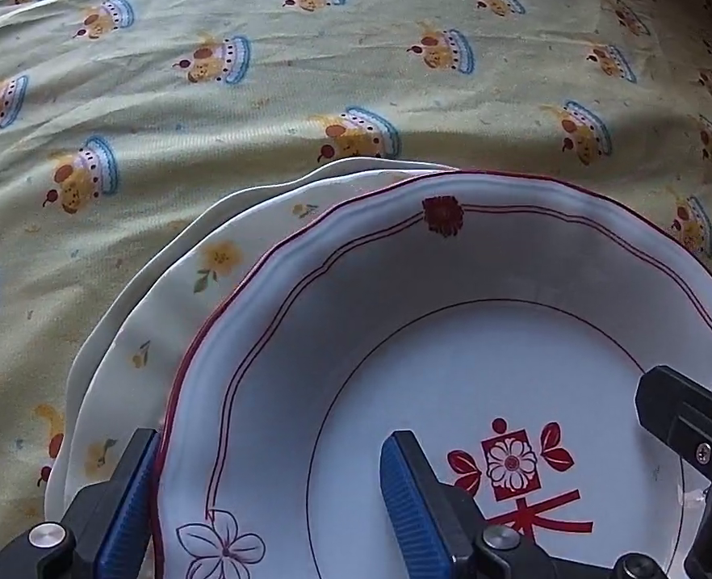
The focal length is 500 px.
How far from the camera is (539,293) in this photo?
144 mm

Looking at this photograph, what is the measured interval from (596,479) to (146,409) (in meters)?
0.128

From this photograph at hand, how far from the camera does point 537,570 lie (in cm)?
7.0

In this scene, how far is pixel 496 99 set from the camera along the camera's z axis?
226mm

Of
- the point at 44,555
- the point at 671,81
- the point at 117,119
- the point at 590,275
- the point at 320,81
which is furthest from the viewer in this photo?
the point at 671,81

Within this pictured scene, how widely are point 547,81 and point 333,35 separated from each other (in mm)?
116

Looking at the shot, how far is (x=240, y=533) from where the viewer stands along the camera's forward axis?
10.0 cm

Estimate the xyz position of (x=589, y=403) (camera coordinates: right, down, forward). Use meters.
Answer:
(0.071, 0.032, 0.135)

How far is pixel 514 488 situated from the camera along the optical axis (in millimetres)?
124

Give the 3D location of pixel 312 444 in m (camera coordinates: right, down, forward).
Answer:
(-0.011, 0.040, 0.123)

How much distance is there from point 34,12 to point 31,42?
3.1 cm

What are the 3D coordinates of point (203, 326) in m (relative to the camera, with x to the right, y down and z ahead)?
(-0.037, 0.009, 0.116)

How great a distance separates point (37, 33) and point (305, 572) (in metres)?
0.296

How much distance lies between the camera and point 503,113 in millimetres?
221

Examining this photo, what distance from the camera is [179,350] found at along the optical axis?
0.409 ft

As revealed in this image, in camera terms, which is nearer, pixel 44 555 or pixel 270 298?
pixel 44 555

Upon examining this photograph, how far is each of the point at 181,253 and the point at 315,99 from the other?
0.358 feet

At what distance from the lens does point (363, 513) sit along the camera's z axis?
11.9 cm

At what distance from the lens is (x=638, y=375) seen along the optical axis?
13.7cm

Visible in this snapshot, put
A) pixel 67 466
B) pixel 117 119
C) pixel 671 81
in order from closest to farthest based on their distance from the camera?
pixel 67 466 < pixel 117 119 < pixel 671 81

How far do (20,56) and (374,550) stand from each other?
288mm

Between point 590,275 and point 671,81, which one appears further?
point 671,81

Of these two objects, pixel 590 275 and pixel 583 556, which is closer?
pixel 583 556
